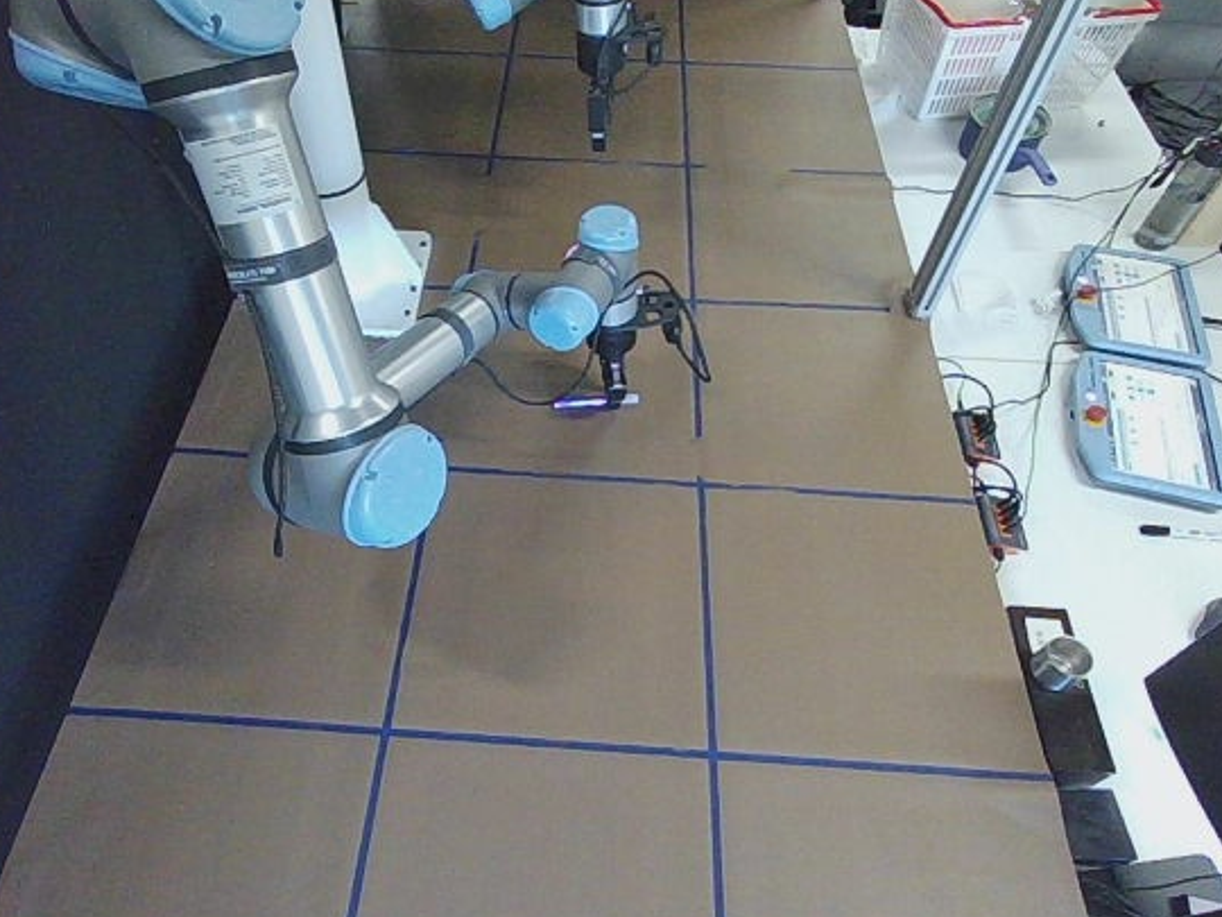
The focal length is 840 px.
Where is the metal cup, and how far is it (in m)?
(1062, 662), 1.091 m
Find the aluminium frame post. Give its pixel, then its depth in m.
(983, 189), 1.224 m
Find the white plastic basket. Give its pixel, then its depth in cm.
(951, 39), 179.5 cm
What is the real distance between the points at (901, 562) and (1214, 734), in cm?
38.2
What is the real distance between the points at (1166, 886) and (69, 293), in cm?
156.7
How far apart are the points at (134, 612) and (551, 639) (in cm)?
55.7
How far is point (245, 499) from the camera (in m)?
1.22
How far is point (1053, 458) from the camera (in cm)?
139.7
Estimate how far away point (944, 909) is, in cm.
91.0
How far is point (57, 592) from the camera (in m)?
1.17
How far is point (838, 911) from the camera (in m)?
0.91
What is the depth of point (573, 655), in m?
1.08
